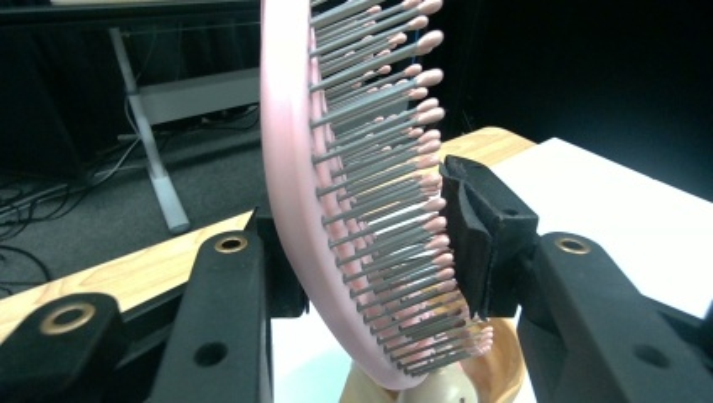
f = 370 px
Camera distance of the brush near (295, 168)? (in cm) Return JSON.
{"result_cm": 6.4}
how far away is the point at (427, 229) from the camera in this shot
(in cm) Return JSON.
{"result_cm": 8.4}
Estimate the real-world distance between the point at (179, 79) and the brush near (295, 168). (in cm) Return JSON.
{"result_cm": 166.1}
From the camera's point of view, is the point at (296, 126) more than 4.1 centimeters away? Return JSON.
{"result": true}
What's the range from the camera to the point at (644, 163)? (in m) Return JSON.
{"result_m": 0.926}
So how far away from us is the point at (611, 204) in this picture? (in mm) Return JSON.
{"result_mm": 392}
